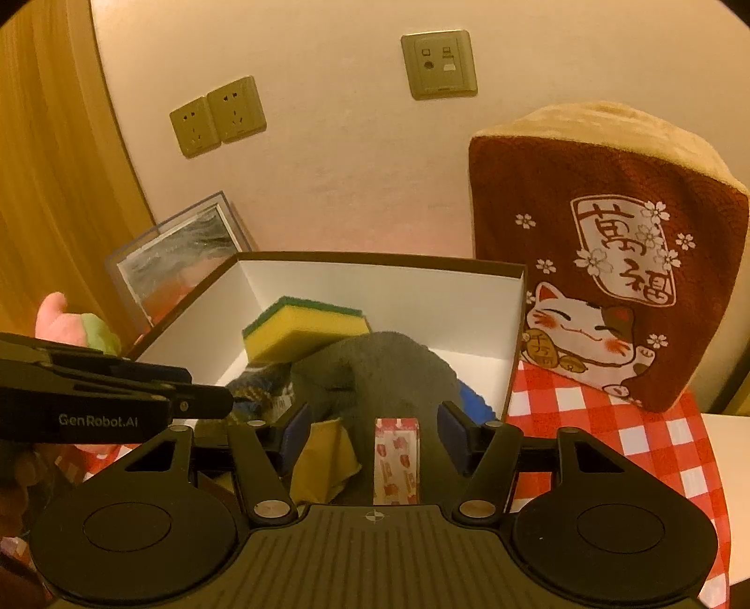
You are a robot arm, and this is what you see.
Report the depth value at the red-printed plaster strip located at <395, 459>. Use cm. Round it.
approx. 23 cm

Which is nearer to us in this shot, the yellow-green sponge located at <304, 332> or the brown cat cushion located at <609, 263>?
the brown cat cushion

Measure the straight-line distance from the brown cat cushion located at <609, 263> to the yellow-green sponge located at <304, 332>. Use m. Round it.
approx. 0.25 m

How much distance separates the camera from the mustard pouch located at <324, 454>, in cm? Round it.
approx. 25 cm

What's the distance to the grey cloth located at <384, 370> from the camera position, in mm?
approx. 283 mm

